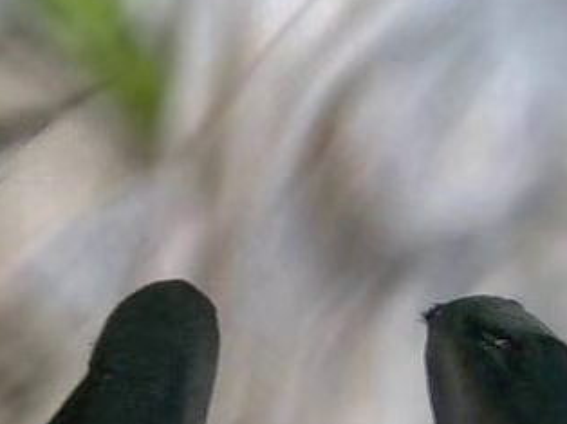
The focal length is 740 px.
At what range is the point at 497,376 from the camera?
77 mm

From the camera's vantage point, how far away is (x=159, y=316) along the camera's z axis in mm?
83

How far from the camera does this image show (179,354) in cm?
7.6

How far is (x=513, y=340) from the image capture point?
0.267ft

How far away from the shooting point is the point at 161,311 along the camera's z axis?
0.08 meters

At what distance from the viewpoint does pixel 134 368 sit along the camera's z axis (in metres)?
0.07

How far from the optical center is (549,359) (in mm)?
77
